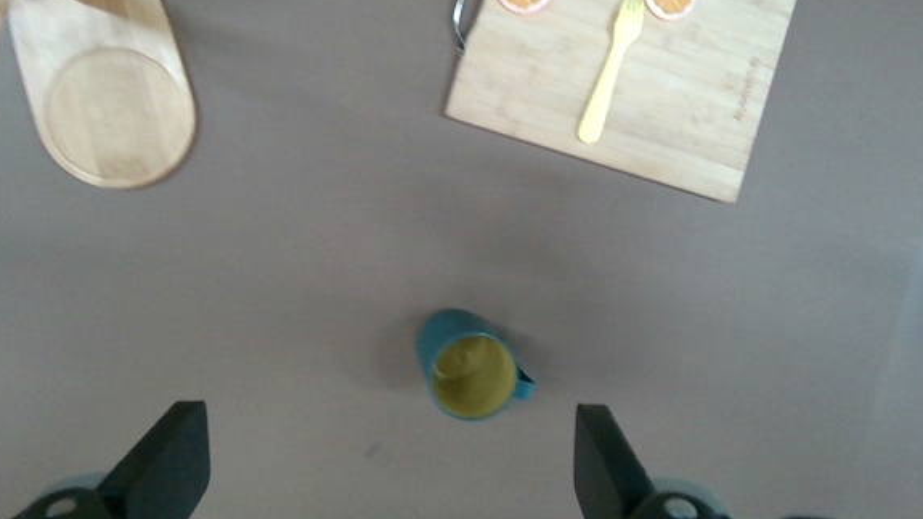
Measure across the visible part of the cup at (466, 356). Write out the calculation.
Real span ≈ 11.5 cm
Edge pixels: (443, 310), (495, 413)
Apparent span = √((495 − 443)² + (413 − 310)²) = 115 px
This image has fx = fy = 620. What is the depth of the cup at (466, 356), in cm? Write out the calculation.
Distance = focal length × real span ÷ apparent span = 620 × 11.5 ÷ 115 = 62.0 cm
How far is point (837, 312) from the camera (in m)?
0.72
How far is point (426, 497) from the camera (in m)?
0.66
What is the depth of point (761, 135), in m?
0.68
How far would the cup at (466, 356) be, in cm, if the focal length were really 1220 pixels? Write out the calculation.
Distance = focal length × real span ÷ apparent span = 1220 × 11.5 ÷ 115 = 122.0 cm
